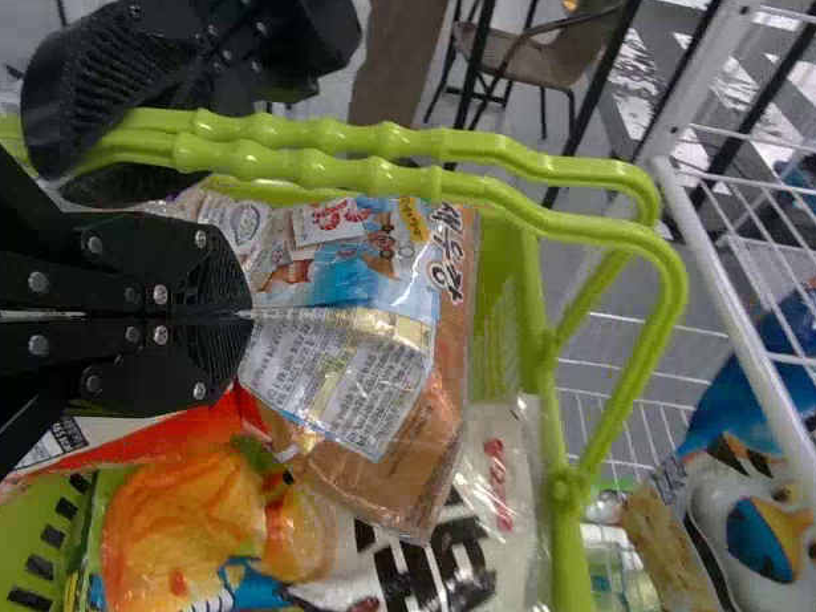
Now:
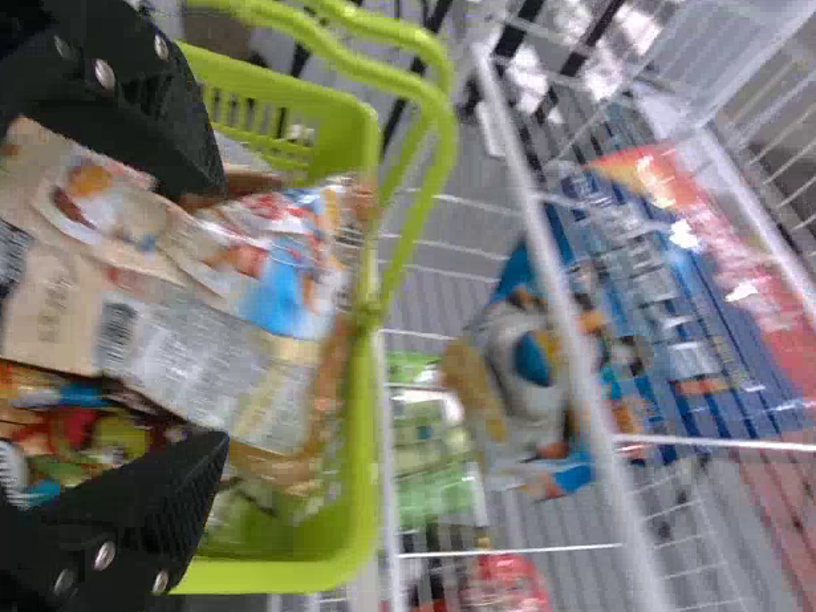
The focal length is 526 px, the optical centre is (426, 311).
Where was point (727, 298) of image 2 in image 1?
out of view
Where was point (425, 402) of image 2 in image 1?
[599, 544]
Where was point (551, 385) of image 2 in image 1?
[792, 582]
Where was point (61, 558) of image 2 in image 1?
on the gripper
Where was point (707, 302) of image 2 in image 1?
out of view
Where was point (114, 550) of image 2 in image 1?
on the gripper
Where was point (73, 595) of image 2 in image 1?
on the gripper
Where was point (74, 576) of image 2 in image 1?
on the gripper
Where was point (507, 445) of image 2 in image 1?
out of view
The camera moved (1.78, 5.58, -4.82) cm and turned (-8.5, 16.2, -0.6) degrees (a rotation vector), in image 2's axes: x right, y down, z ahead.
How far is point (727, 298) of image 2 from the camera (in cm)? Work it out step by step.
Same point in image 1: out of view, so can't triangulate
Depth ≈ 40.2 cm
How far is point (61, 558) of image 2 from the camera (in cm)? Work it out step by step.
Same point in image 1: it moves with the camera, so can't triangulate
Depth ≈ 9.4 cm
